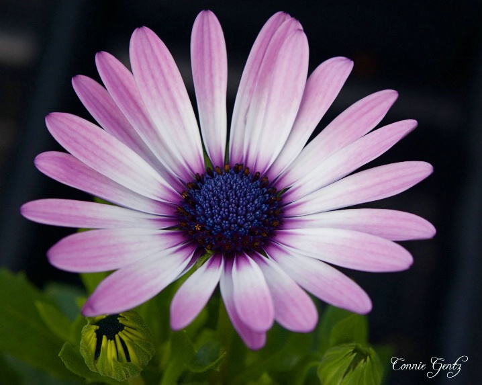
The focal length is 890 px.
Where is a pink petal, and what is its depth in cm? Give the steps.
Pixel: (211, 82)
Edge pixels: (205, 11), (216, 164)
Apparent span = sqrt((216 - 205)^2 + (164 - 11)^2) = 153 px
True span: about 2.3 cm
Depth = focal length * true span / apparent span = 890 * 2.3 / 153 = 13.4 cm
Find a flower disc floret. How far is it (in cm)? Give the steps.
Pixel: (230, 209)
Edge pixels: (178, 207), (281, 211)
Apparent span = sqrt((281 - 178)^2 + (211 - 207)^2) = 103 px
True span: about 1.7 cm
Depth = focal length * true span / apparent span = 890 * 1.7 / 103 = 14.7 cm
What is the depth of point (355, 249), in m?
0.12
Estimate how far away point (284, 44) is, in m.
0.13
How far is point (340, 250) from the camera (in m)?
0.12
